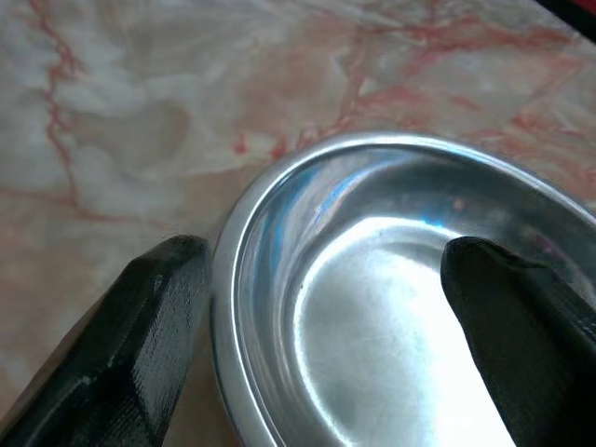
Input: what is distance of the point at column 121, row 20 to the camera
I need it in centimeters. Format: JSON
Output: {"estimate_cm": 30.8}
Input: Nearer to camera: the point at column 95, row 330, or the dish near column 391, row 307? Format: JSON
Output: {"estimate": "point at column 95, row 330"}
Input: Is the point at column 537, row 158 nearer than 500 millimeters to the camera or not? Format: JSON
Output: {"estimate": true}
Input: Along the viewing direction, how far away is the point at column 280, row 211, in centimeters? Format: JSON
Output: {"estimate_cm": 14.9}
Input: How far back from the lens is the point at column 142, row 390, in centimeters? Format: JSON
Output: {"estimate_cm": 6.1}
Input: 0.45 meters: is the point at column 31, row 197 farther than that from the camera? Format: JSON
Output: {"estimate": false}
